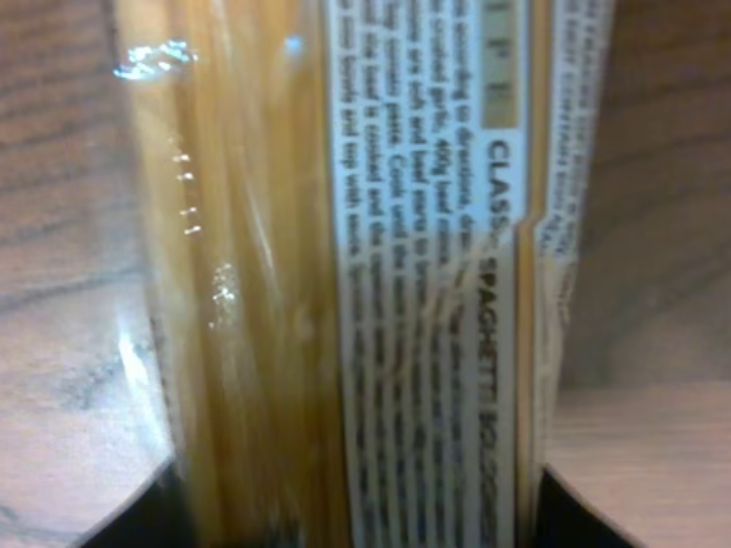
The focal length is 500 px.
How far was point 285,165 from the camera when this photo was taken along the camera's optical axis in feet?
0.206

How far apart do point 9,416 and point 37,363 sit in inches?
0.63

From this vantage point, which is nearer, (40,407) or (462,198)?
(462,198)

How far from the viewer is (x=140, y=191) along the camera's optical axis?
3.81 inches

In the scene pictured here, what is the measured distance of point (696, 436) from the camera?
10.5 centimetres

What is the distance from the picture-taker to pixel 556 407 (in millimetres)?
104

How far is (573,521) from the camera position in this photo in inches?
2.42

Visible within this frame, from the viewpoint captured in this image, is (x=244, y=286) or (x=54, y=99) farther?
(x=54, y=99)

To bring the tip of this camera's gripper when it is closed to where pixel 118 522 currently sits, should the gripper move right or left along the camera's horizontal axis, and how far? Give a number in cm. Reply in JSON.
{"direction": "left", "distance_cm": 2.8}

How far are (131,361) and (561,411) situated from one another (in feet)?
0.302

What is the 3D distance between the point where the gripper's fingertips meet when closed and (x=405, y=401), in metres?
0.034

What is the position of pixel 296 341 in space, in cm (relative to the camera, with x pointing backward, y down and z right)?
(-6.6, 0.9, -0.9)

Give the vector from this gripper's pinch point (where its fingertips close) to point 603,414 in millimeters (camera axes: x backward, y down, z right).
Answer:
(-9, -5, 53)

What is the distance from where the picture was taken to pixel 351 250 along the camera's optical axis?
63 mm

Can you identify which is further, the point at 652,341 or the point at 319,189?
the point at 652,341

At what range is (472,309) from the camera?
0.213ft

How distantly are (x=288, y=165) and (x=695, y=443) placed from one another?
4.03 inches

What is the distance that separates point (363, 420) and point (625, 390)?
6.5cm

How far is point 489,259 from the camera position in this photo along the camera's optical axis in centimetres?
6.4

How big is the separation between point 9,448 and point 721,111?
16.4cm

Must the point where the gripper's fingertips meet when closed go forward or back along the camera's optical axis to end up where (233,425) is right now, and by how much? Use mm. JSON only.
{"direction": "back", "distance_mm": 25}

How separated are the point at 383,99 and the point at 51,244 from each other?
0.080 meters

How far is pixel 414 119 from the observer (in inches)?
2.37

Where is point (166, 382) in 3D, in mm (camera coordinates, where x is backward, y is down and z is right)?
(-106, 24, -43)

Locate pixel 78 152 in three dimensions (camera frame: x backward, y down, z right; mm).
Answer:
(-95, -24, -57)
